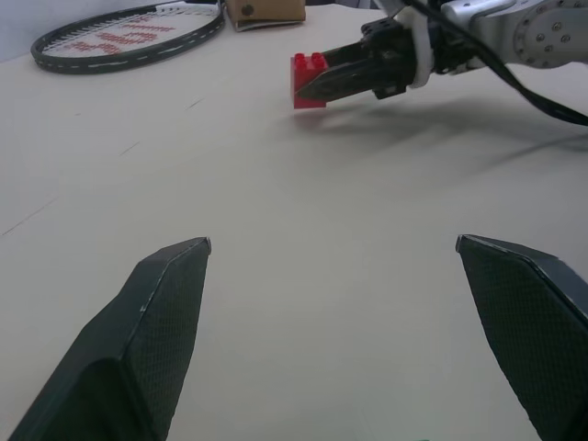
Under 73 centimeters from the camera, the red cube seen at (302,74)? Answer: yes
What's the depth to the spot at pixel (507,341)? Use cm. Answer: 8
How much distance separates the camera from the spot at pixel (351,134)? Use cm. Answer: 32
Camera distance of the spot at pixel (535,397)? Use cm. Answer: 7
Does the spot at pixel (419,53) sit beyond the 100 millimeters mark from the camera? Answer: yes
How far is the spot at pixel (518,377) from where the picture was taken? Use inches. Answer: 3
